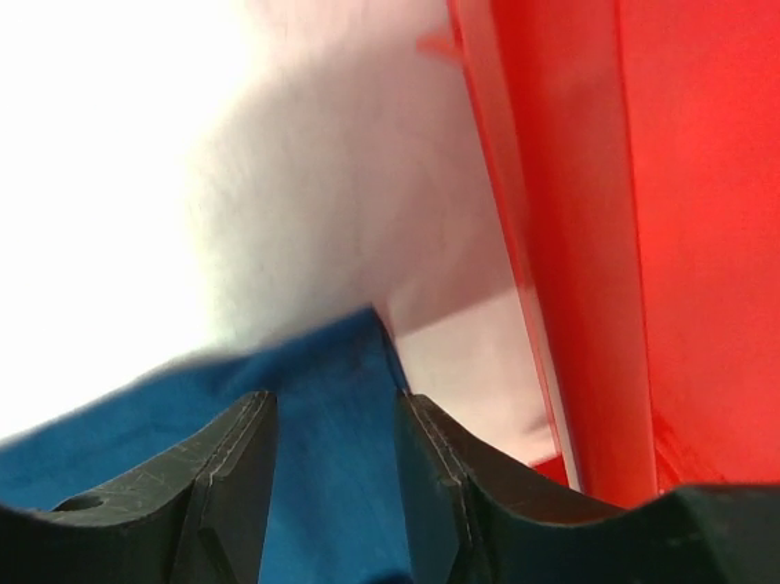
How far am I from the blue cloth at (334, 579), measured at the fingertips?
A) 73 mm B) 113 mm C) 175 mm D) 270 mm
B) 113 mm
